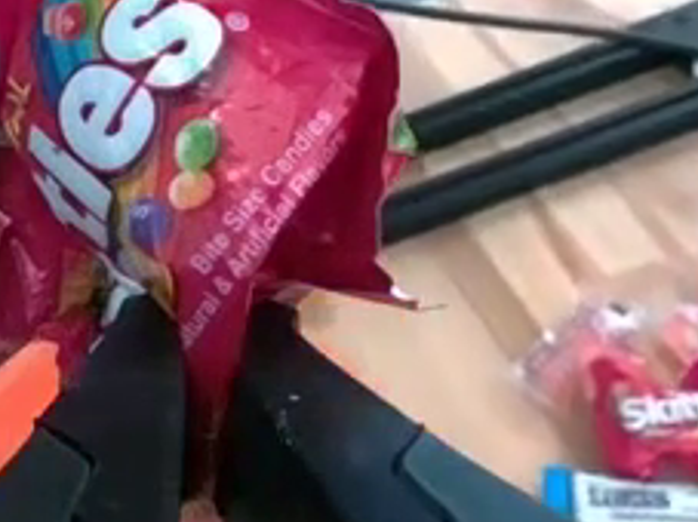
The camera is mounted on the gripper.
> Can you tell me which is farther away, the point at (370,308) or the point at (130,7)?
The point at (370,308).
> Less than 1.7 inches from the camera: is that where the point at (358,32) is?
No.
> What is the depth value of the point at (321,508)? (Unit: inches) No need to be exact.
3 inches.
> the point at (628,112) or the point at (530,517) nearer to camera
The point at (530,517).
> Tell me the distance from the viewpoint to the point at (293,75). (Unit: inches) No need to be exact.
4 inches.
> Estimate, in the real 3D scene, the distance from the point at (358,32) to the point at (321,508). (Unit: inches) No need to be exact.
2 inches.
